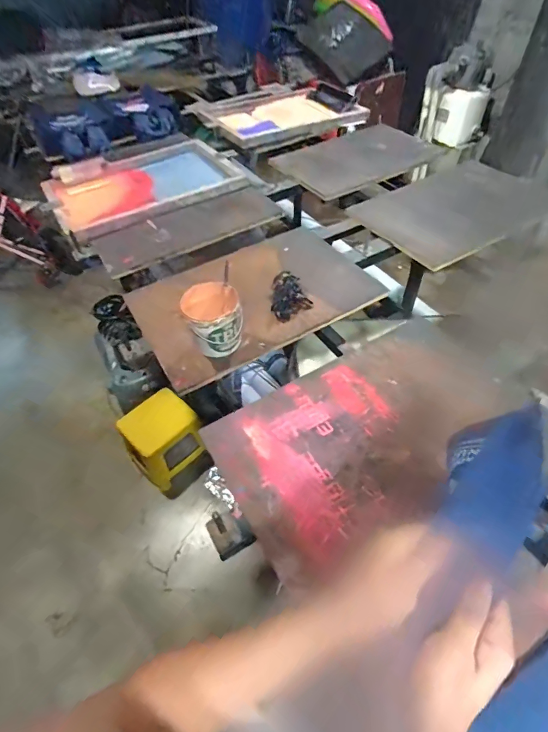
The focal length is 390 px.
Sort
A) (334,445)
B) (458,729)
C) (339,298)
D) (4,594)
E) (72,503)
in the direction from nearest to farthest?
1. (458,729)
2. (334,445)
3. (339,298)
4. (4,594)
5. (72,503)

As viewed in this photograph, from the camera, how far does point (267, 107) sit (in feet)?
6.88

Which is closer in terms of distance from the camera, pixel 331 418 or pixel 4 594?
pixel 331 418

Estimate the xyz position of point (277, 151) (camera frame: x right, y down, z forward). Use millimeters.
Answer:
(17, -1020, 1873)

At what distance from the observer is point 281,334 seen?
0.96 m

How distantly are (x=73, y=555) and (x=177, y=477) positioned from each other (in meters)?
0.67

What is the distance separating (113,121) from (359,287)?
1574 mm

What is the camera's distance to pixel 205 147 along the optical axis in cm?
163.9

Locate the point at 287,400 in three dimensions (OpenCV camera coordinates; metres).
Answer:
(0.028, 0.072, 0.821)

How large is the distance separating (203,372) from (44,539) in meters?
1.53

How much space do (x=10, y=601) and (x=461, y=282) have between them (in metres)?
2.64

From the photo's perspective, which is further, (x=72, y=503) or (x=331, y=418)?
(x=72, y=503)

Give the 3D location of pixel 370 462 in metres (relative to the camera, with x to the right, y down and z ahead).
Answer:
(0.177, 0.177, 0.725)

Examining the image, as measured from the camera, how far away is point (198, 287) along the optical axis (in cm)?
91.8

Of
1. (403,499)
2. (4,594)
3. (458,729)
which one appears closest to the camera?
(458,729)

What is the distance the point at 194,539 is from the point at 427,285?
6.084 feet

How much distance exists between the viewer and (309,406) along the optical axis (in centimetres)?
81.3

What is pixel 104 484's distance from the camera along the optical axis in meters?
1.93

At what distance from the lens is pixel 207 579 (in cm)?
161.4

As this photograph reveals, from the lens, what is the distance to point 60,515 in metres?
1.89

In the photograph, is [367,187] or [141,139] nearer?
[367,187]

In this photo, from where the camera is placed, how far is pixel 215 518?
639 mm

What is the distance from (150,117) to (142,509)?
2.02 meters
